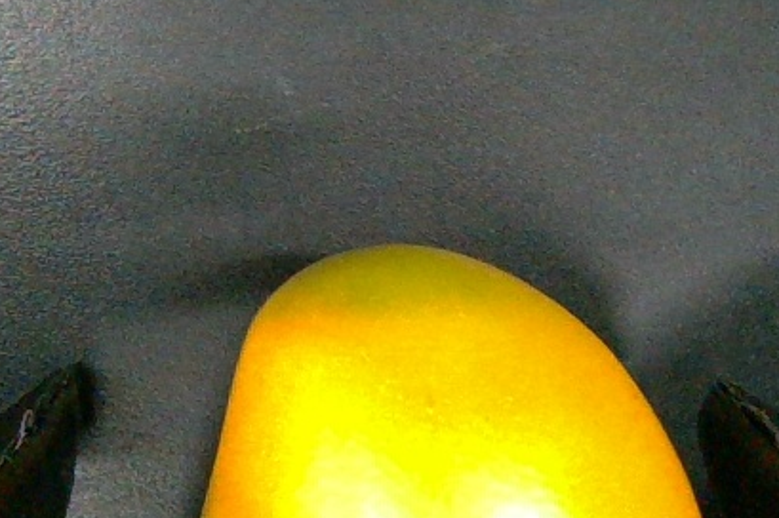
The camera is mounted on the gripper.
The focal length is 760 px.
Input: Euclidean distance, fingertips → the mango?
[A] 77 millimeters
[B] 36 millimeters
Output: B
